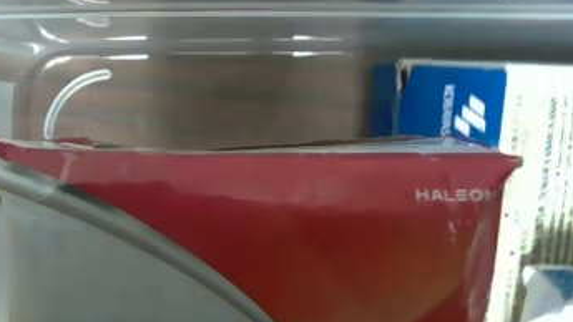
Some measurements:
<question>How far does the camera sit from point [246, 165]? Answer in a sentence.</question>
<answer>The camera is 2.6 inches from point [246, 165].</answer>
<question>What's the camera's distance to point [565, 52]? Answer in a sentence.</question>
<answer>That's 7.3 inches.</answer>
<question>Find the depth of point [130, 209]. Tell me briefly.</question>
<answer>Looks like 2.5 inches.</answer>
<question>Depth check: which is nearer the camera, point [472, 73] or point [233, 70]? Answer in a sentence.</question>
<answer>That's point [472, 73].</answer>
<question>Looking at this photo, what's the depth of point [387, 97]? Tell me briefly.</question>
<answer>Roughly 6.3 inches from the viewpoint.</answer>
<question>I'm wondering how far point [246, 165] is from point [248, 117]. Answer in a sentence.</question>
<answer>That's roughly 4.6 inches.</answer>
